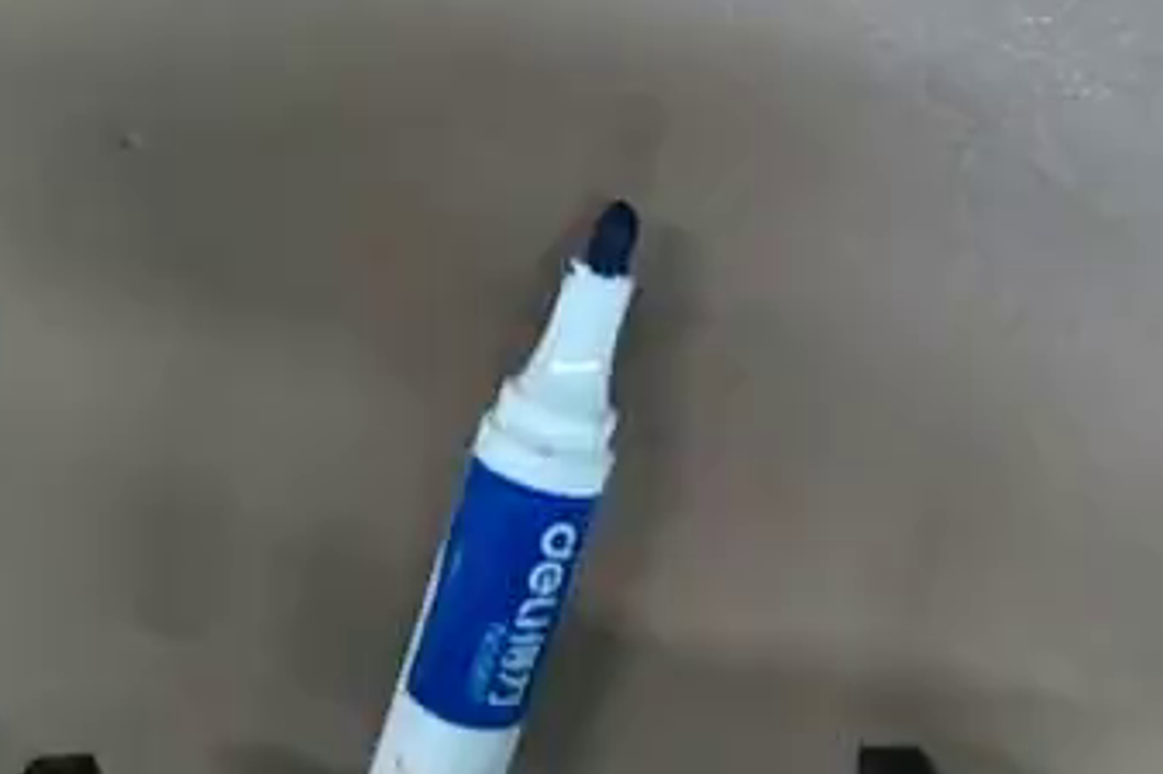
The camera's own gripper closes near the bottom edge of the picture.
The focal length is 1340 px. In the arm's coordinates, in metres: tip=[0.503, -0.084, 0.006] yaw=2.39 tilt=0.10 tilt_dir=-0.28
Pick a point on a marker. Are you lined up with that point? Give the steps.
Marker: pixel (459, 720)
Spot straight below the gripper: (492, 764)
Gap right in the image ≈ -0.002 m
Gap up in the image ≈ 0.010 m
Image right, in the arm's axes = (cos(yaw), sin(yaw)) = (cos(2.39), sin(2.39)) = (-0.731, 0.683)
Image up, in the arm's axes = (-sin(yaw), cos(yaw)) = (-0.683, -0.731)
Move = gap right × image right + gap up × image up = -0.002 × (-0.731, 0.683) + 0.010 × (-0.683, -0.731) = (-0.005, -0.009) m
Goal = tip + move = (0.503, -0.084) + (-0.005, -0.009) = (0.498, -0.093) m
Distance to move = √((-0.005)² + (-0.009)²) = 0.010 m
Lined up (within 0.02 m)? 0.010 < 0.02, so yes
